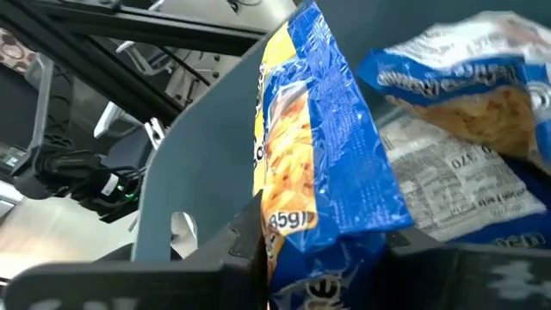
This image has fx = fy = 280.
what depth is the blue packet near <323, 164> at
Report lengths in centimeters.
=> 6.6 centimeters
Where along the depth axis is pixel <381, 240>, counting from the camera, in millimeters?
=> 62 millimeters
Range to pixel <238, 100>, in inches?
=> 8.5 inches
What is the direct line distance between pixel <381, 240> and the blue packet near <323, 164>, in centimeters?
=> 2.1 centimeters
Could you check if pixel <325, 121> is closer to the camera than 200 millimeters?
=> Yes
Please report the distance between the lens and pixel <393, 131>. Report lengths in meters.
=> 0.200 meters
